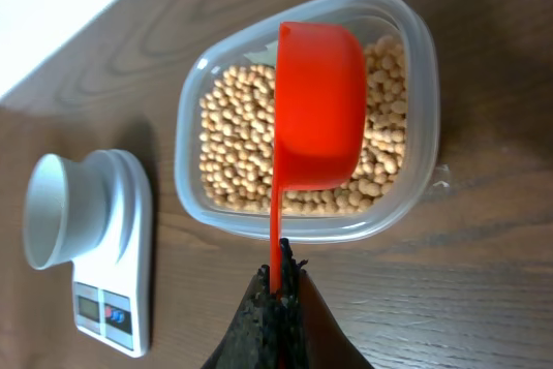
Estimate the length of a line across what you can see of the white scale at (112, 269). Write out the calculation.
True size ≈ 21.8 cm
Edges: (110, 345), (114, 149)
Apparent size = √((114 − 110)² + (345 − 149)²) = 196 px
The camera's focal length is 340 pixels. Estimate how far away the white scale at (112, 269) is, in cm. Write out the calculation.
Distance = focal length × true size / apparent size = 340 × 21.8 / 196 = 37.8 cm
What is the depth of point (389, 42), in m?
0.16
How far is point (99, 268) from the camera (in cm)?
38.2
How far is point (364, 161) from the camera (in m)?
0.18
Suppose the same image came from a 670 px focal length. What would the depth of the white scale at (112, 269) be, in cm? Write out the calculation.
Distance = focal length × true size / apparent size = 670 × 21.8 / 196 = 74.5 cm
